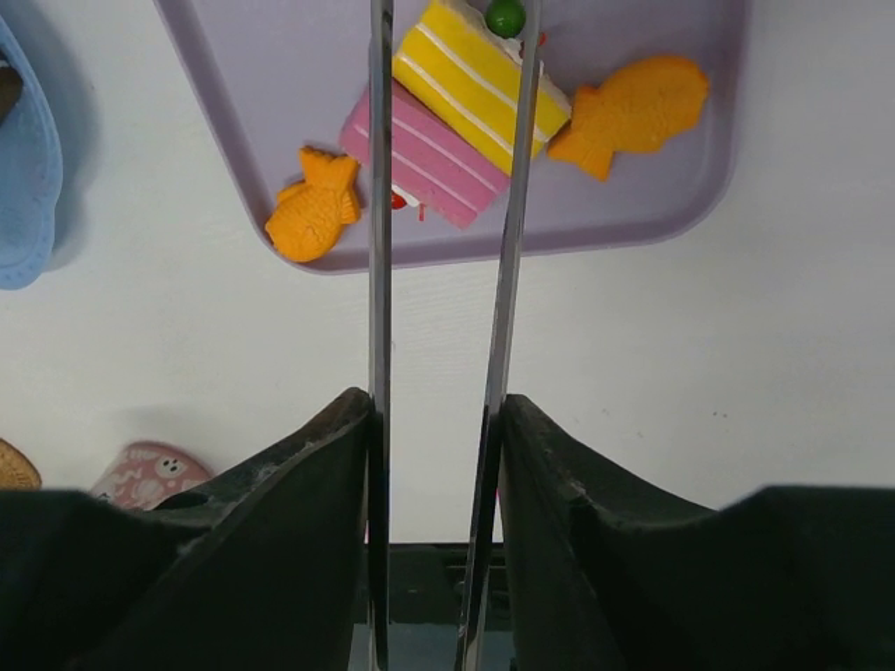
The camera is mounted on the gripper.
Which side should the lilac rectangular tray near x=274, y=66 be moved toward, right or left in this photo, to come in line with the gripper?
=> right
In image coordinates, is the pink cake near x=437, y=167 located right or left of the lilac rectangular tray near x=274, y=66?
=> right
Which 3D move takes the pink cake near x=437, y=167 to the yellow cake near x=464, y=70, stated as camera left/right, up/down and forward/back distances? Use mm.
=> 10 mm right, 28 mm up, 23 mm back
Quick one: in the image, is the lilac rectangular tray near x=274, y=66 down or up from the pink cake near x=437, y=167?
=> up
